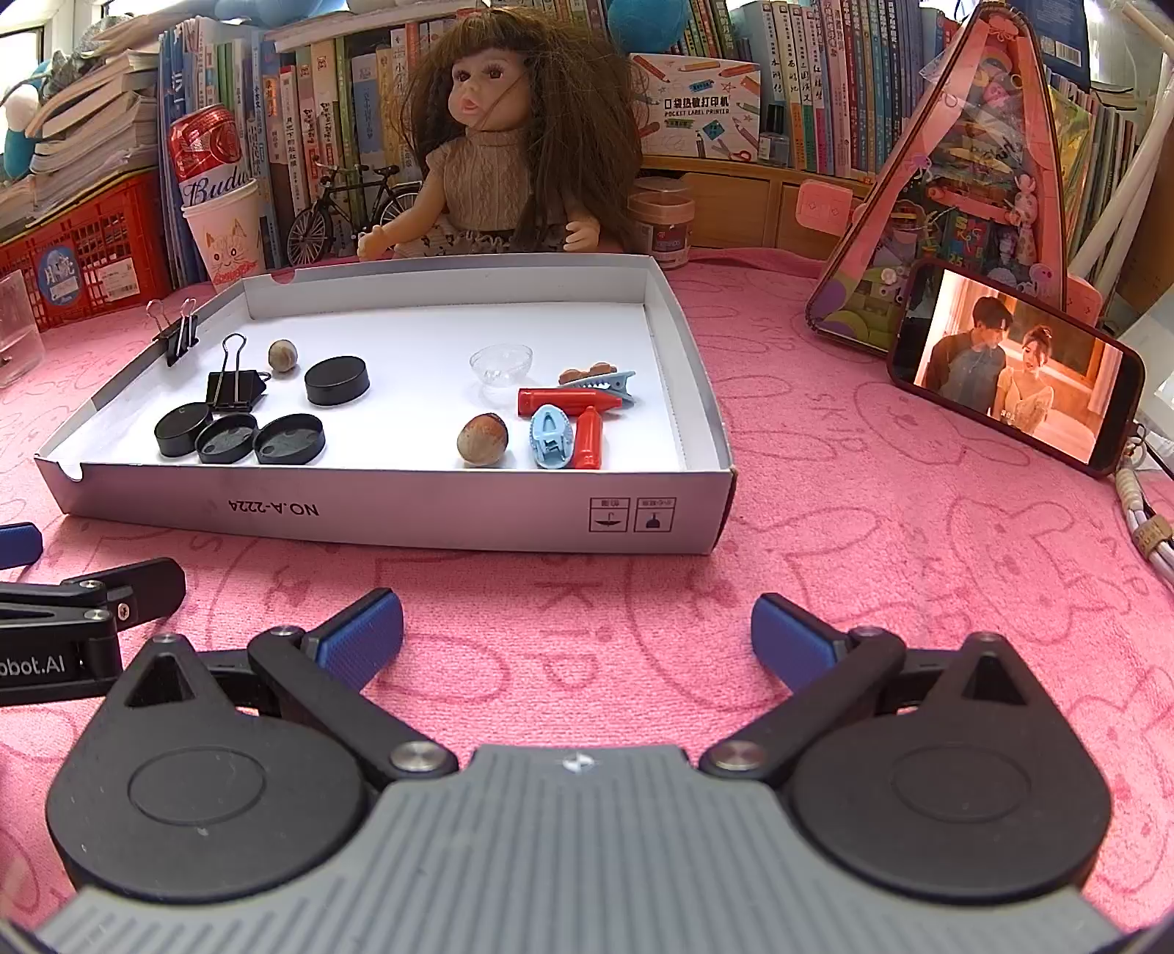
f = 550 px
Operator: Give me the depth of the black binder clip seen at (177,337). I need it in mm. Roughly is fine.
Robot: About 264 millimeters from the camera.
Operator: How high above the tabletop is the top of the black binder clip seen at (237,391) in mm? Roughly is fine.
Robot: Its top is 18 millimeters up.
